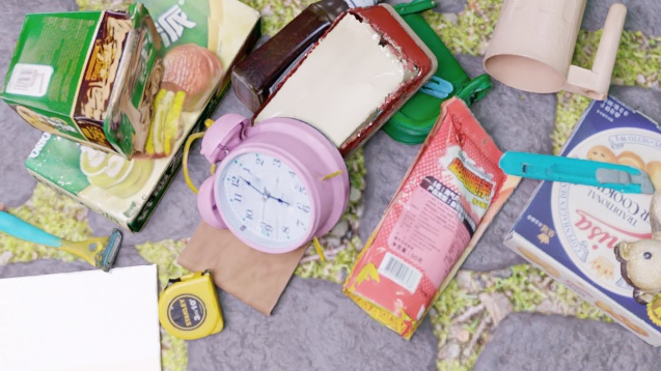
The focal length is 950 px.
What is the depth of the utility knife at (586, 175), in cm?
90.2
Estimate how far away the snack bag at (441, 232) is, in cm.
88.5
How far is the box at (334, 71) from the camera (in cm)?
86.2
